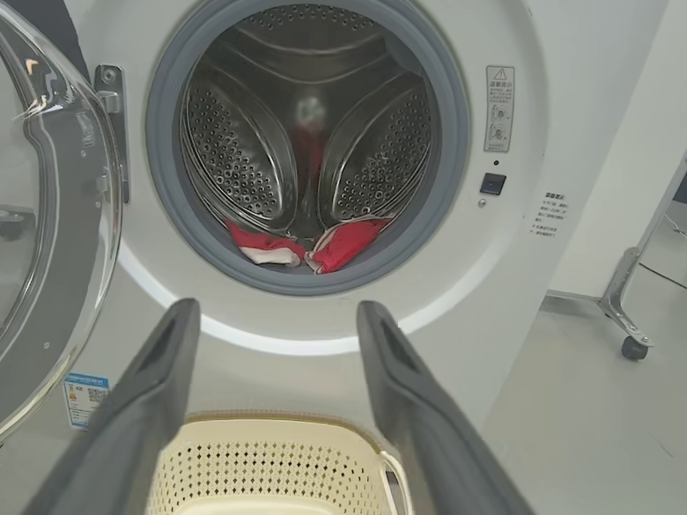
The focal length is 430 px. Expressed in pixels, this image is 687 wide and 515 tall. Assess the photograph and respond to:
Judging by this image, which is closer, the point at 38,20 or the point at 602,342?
the point at 38,20

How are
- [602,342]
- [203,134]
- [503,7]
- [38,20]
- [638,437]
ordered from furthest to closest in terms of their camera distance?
[602,342] → [638,437] → [203,134] → [503,7] → [38,20]

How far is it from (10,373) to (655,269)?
6.647 feet

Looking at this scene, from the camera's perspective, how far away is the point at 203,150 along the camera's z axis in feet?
1.542

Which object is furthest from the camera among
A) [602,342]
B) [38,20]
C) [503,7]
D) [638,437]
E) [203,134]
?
[602,342]

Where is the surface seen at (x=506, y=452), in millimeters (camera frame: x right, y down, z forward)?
(272, 328, 742)

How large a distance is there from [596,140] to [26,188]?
0.491 metres

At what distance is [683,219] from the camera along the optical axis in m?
2.582

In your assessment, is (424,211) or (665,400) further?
(665,400)

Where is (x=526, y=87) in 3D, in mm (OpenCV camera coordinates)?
(165, -154, 417)

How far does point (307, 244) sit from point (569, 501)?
22.45 inches

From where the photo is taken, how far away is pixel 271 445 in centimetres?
53.2

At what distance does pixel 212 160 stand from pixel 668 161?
106.3 centimetres

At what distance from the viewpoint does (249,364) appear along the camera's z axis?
51.5 centimetres

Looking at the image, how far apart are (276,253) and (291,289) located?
0.161 feet

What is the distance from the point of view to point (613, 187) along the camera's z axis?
3.554 feet

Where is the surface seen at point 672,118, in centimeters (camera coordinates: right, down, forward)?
(71.4, -30.3, 101.6)

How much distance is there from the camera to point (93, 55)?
38.5 cm

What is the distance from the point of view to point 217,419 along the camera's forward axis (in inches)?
19.63

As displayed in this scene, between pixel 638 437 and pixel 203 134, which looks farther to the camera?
pixel 638 437

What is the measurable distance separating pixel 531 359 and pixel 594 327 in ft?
1.071

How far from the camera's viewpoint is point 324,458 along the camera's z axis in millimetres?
549

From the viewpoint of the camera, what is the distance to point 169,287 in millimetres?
489
